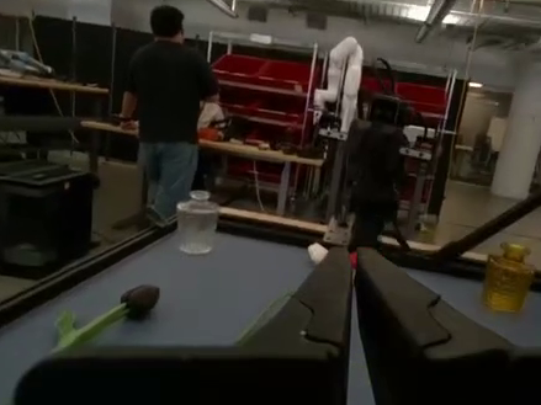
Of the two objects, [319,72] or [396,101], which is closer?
[396,101]

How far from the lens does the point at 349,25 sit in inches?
188.99

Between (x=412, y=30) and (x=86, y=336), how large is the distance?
5216mm

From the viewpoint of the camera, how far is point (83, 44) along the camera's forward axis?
4547 millimetres

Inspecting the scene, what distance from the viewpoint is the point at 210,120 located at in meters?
3.542

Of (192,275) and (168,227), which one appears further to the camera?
(168,227)

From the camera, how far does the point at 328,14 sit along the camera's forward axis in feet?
15.731

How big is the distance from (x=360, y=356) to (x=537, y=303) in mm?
400

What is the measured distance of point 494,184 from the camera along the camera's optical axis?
4.816 metres

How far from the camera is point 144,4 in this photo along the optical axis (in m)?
4.968

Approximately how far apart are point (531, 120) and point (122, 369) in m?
5.754

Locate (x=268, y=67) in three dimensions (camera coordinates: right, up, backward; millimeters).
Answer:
(-17, 1376, -4069)

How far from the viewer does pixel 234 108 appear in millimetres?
4107

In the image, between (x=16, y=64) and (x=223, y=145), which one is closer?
(x=223, y=145)

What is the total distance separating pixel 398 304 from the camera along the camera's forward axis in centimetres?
7.0

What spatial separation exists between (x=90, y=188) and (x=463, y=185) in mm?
4388

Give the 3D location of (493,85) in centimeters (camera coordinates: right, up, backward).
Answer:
(278.6, 146.9, -466.0)

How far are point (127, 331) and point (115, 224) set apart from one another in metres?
2.959

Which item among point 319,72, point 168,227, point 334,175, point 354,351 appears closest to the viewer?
point 354,351

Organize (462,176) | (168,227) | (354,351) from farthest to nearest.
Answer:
1. (462,176)
2. (168,227)
3. (354,351)

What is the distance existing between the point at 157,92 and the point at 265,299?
2.060 metres

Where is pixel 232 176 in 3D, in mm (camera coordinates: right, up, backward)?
(-370, 260, -4082)

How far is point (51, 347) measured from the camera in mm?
418
